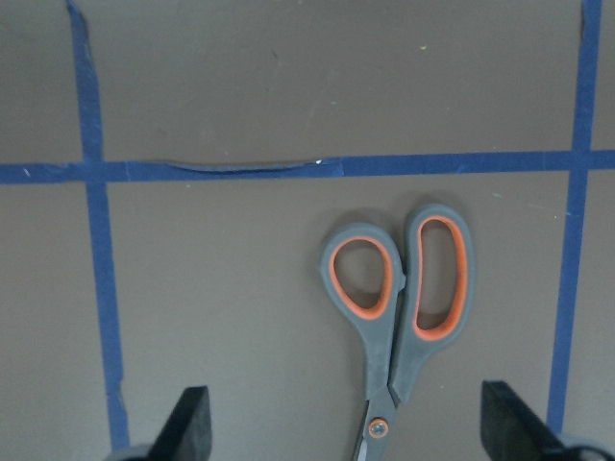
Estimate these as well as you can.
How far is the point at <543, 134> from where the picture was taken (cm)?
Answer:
22.1 centimetres
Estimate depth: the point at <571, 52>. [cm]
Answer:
21.5 centimetres
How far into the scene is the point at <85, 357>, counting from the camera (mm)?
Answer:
227 millimetres
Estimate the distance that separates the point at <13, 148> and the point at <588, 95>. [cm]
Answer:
27.8 centimetres
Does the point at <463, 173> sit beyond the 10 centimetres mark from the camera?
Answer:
Yes
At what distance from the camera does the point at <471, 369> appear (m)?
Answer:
0.242 metres
